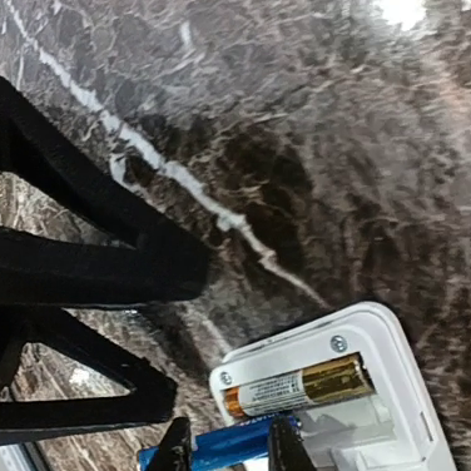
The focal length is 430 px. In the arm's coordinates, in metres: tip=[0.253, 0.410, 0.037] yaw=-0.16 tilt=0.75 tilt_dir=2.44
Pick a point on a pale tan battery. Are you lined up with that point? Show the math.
Pale tan battery: pixel (341, 378)
Spot straight below the gripper: (257, 415)
Error right in the picture ≈ 0.022 m
Error up in the picture ≈ 0.017 m
Picture right, in the arm's axes = (cos(yaw), sin(yaw)) = (cos(-0.16), sin(-0.16)) = (0.987, -0.159)
Picture up, in the arm's axes = (-sin(yaw), cos(yaw)) = (0.159, 0.987)
Move = error right × picture right + error up × picture up = 0.022 × (0.987, -0.159) + 0.017 × (0.159, 0.987) = (0.024, 0.013) m
New position = tip + move = (0.253, 0.410) + (0.024, 0.013) = (0.277, 0.423) m
Length of the move = √(0.024² + 0.013²) = 0.027 m
Lined up (within 0.02 m)? 0.027 ≥ 0.02, so no
